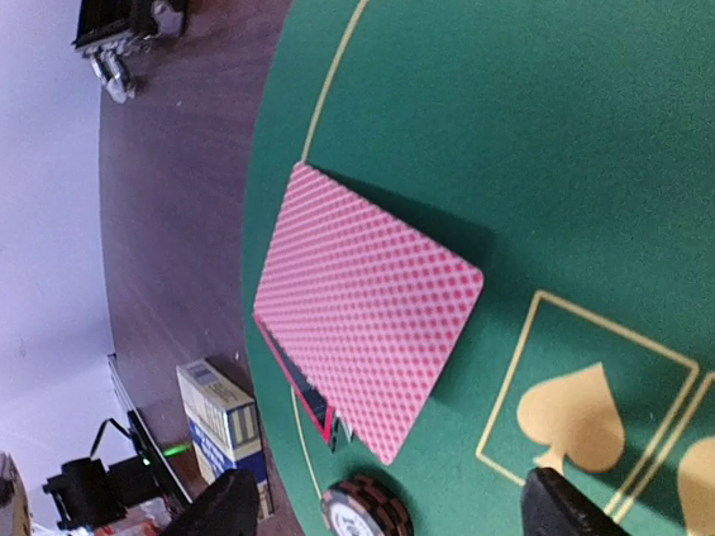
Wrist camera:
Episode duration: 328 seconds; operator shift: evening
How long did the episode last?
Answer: 328 seconds
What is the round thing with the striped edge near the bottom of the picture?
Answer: It looks like a poker chip.
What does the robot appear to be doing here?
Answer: Handling items on a gaming table
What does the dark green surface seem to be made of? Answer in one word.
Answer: Felt
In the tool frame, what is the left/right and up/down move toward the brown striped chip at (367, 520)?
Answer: 0.008 meters left, then 0.054 meters down
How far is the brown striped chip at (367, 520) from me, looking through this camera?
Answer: about 0.139 meters
